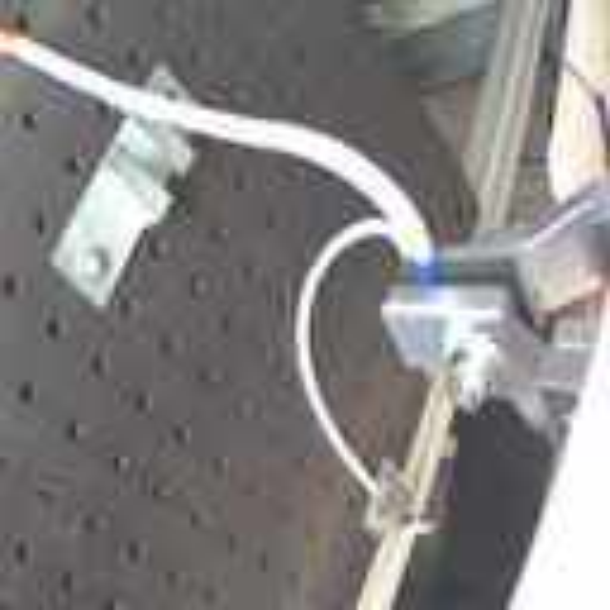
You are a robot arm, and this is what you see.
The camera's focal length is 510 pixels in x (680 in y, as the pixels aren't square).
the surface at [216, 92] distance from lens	10.2in
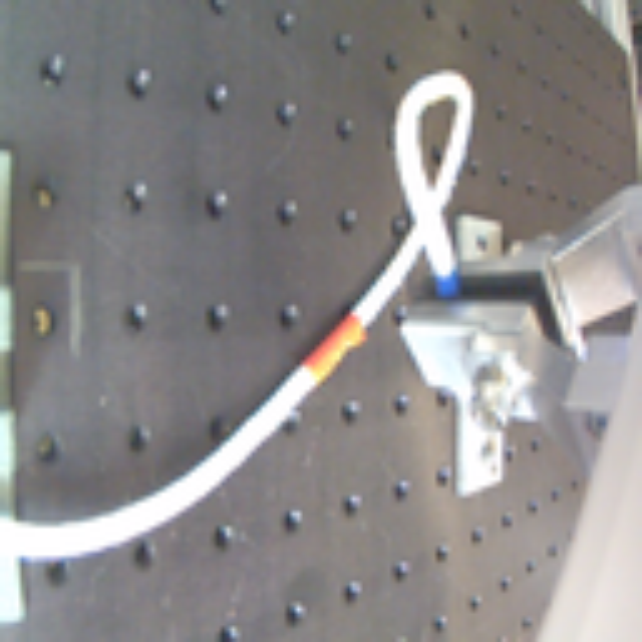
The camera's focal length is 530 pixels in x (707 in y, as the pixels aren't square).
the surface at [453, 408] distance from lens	8.7in
